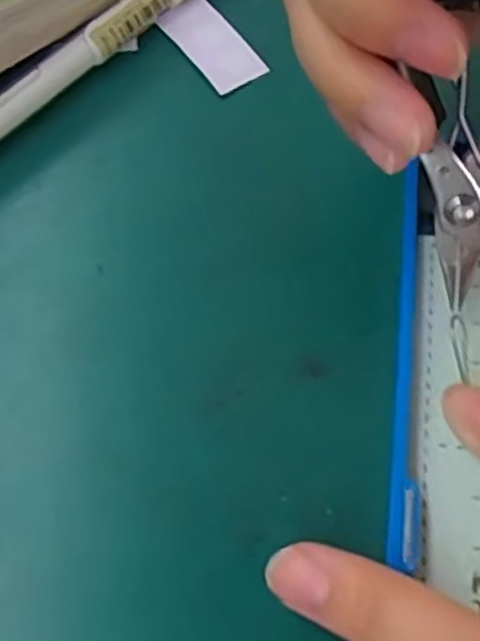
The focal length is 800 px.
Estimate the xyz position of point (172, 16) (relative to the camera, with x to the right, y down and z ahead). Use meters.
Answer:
(-0.022, -0.097, 0.246)

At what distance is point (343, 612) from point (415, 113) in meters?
0.093

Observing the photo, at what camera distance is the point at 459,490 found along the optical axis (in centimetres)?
18.2

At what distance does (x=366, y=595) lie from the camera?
159 millimetres

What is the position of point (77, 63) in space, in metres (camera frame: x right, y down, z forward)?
(-0.049, -0.077, 0.232)

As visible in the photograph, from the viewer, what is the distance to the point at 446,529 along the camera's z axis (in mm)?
179

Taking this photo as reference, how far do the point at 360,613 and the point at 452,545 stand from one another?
0.100ft

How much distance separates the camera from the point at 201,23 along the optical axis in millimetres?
245

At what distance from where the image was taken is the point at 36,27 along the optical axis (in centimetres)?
22.7

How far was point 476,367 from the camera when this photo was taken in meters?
0.193

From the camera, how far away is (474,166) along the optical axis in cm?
17.3

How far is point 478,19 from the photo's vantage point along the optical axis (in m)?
0.153

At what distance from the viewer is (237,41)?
0.790 feet

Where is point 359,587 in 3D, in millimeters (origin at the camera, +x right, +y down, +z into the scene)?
(22, 48, 160)
